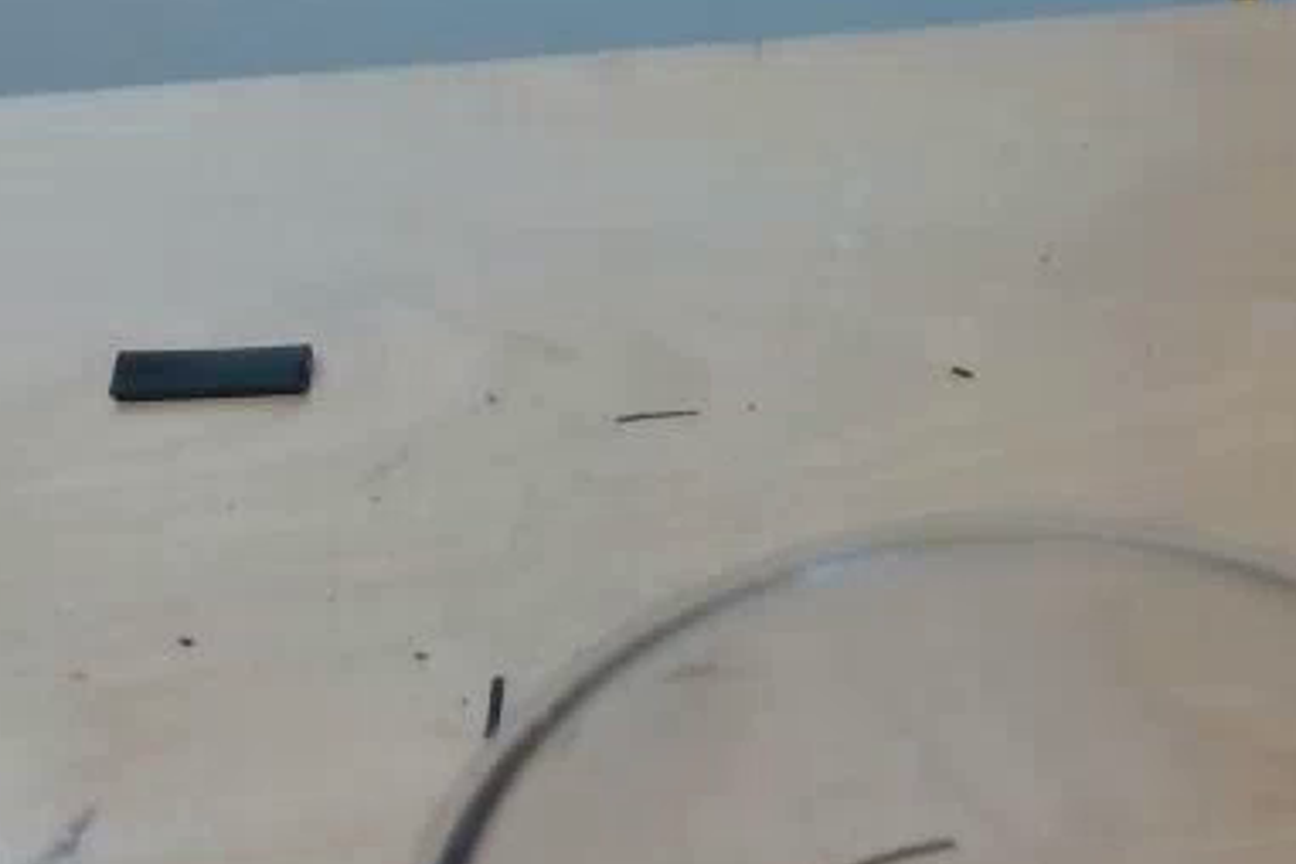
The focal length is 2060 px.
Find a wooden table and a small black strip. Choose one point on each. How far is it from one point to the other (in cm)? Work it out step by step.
Wooden table: at (804, 253), depth ≈ 36.2 cm
Small black strip: at (209, 372), depth ≈ 33.8 cm
Offset in the image plane ≈ 9.9 cm
Depth offset = 36.2 - 33.8 = 2.4 cm
Total distance = √(offset in the image plane² + depth offset²) = √(9.9² + 2.4²) = 10.2 cm
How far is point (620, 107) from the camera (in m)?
0.41
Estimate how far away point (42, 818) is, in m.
0.26
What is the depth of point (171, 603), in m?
0.29
